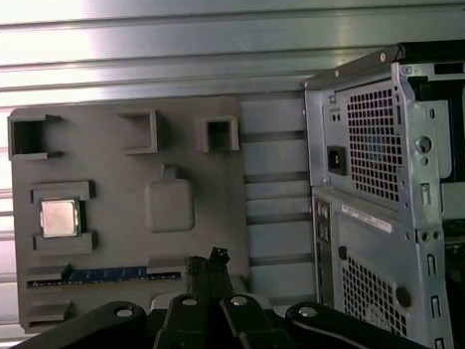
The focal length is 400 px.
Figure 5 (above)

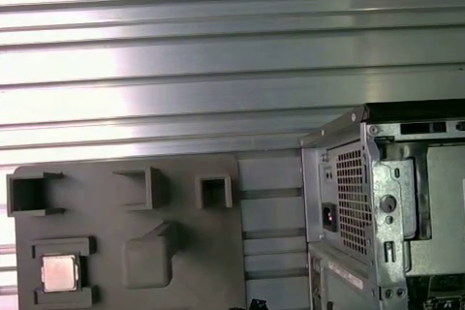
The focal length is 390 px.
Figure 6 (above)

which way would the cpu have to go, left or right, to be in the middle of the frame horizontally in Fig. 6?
right

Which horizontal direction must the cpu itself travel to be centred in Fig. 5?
right

